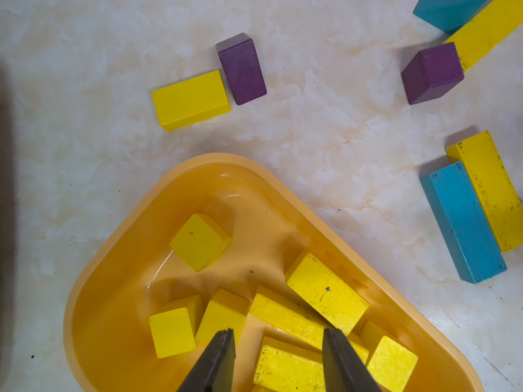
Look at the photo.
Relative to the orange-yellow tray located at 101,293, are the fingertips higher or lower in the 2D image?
lower
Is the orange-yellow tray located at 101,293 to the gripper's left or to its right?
left
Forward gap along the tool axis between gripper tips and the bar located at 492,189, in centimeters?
12.0 cm
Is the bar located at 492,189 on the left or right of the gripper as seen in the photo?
right
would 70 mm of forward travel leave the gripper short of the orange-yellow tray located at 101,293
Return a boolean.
false
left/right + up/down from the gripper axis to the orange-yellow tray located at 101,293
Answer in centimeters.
11.6 cm to the left / 3.3 cm down
